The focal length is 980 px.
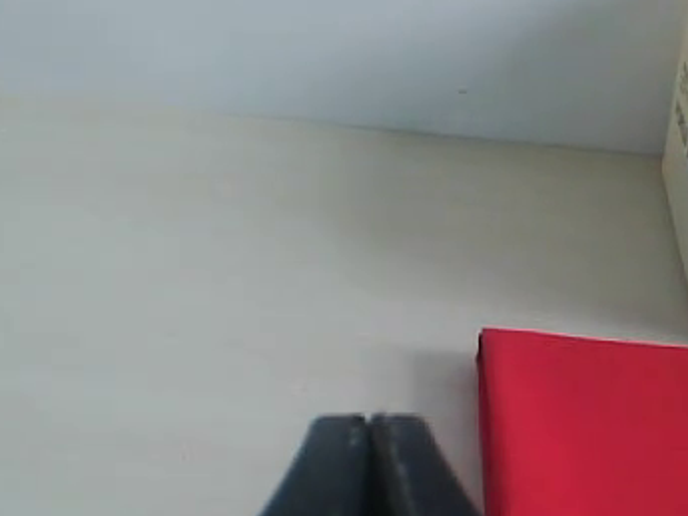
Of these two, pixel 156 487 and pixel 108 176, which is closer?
pixel 156 487

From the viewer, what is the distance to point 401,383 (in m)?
0.440

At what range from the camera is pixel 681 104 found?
0.565 meters

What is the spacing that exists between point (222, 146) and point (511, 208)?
195 millimetres

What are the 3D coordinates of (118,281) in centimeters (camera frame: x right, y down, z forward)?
(-11.4, 1.2, 50.3)

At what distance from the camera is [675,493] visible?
0.368 meters

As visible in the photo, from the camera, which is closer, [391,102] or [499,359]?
[499,359]

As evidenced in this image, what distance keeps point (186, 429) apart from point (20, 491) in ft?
0.220

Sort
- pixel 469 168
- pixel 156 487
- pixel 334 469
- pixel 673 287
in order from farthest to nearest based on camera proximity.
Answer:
1. pixel 469 168
2. pixel 673 287
3. pixel 156 487
4. pixel 334 469

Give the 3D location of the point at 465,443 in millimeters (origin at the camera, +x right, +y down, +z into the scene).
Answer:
(51, 77, 409)

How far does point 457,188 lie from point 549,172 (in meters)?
0.068

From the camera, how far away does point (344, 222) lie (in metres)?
0.565

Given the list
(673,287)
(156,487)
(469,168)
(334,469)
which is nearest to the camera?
(334,469)

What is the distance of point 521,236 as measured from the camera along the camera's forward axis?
0.559m

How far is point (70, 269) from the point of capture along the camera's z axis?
51.2 cm

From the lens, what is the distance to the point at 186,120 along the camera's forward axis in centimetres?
68.1

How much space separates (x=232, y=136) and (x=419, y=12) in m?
0.150

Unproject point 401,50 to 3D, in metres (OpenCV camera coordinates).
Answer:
(0.038, -0.138, 0.646)

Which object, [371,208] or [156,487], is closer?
[156,487]

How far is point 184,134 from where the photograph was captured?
661 millimetres

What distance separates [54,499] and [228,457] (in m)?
0.066

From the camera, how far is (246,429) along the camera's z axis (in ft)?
1.351

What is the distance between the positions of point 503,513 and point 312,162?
0.323 m
